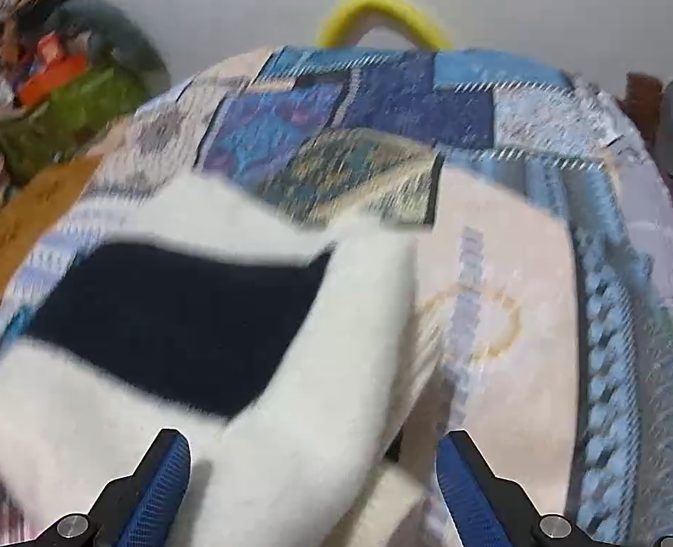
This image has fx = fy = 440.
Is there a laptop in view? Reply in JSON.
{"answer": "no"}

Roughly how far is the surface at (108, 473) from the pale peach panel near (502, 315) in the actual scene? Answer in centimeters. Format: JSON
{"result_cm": 20.5}

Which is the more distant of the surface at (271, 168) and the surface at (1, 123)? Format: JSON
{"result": "surface at (1, 123)"}

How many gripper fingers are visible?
There are two gripper fingers visible.

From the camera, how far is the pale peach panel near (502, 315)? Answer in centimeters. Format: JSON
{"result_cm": 23.0}

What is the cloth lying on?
It is lying on a patchwork-patterned cover.

